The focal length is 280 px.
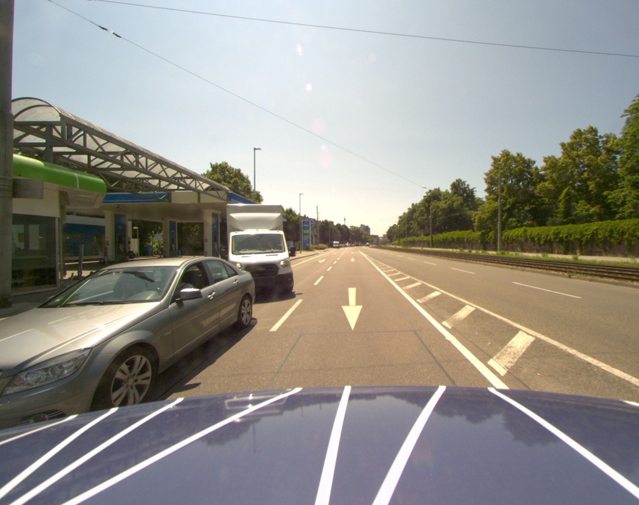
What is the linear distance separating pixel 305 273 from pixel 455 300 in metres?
10.2

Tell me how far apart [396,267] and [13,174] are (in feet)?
53.4

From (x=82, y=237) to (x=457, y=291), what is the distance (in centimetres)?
3610

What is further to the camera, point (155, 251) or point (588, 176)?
point (155, 251)

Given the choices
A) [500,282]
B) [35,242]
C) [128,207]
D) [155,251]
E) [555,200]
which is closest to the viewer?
[500,282]

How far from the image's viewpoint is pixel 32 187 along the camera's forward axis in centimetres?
795

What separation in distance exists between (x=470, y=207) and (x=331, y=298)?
73304mm

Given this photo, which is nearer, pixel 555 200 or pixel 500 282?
pixel 500 282

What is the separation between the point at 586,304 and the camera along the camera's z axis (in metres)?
6.65

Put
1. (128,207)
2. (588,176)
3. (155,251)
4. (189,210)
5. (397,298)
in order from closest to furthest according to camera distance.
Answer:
(397,298) → (128,207) → (189,210) → (588,176) → (155,251)

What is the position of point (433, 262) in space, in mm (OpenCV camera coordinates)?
(9301, 832, 21630)

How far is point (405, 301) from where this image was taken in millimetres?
7733

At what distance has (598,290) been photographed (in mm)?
8314

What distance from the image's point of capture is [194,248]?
192ft

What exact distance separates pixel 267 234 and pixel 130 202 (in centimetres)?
1706

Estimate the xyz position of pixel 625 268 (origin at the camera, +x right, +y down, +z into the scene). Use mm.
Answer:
(16868, 915, 13605)

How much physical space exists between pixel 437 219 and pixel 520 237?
119 ft

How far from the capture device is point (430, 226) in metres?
75.5

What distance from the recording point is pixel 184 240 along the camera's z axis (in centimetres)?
5592

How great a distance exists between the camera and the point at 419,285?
10.2m

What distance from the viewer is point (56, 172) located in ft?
30.2

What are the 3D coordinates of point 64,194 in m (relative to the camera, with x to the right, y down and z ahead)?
(-8.21, -1.89, 10.06)

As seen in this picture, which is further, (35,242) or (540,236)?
(540,236)
